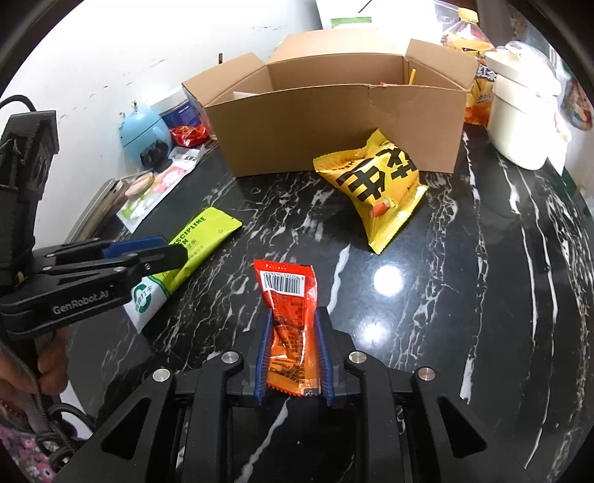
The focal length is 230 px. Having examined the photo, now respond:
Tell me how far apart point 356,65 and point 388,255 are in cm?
33.6

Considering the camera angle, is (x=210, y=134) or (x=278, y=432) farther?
(x=210, y=134)

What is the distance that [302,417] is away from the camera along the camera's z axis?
0.099m

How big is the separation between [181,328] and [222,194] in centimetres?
14.1

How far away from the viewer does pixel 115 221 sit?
0.864ft

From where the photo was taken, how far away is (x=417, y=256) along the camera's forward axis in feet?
0.451

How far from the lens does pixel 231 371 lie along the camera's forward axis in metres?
0.070

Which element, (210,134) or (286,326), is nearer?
(286,326)

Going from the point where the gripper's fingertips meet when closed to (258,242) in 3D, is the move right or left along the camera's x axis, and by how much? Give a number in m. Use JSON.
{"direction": "left", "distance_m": 0.027}

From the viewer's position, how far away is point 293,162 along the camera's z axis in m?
0.206

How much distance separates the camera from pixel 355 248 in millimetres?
152

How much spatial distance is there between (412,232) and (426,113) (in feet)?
0.324

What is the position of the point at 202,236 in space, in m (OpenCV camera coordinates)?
(-0.075, -0.014, 0.180)

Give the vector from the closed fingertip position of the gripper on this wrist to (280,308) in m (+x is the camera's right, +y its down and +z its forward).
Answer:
(-0.007, -0.009, -0.016)

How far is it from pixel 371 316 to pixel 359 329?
1.1 cm

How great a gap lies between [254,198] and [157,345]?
0.496 feet

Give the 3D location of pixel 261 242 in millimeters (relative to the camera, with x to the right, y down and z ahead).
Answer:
(-24, -9, 174)

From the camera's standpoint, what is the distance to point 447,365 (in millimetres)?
94

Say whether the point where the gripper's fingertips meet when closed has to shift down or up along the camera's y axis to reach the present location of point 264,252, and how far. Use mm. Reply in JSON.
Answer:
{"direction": "up", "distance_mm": 38}

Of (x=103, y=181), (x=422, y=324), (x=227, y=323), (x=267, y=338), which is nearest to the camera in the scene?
(x=267, y=338)

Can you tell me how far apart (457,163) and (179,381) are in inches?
11.17

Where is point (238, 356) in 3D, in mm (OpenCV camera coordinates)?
(-19, 38, 76)

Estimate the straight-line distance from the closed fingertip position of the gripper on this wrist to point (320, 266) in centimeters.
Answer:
4.0

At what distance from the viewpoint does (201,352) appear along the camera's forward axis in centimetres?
13.2

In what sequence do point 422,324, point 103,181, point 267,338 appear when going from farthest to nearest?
point 103,181 → point 422,324 → point 267,338

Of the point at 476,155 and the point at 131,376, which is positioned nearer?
the point at 131,376

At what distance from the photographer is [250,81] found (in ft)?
0.811
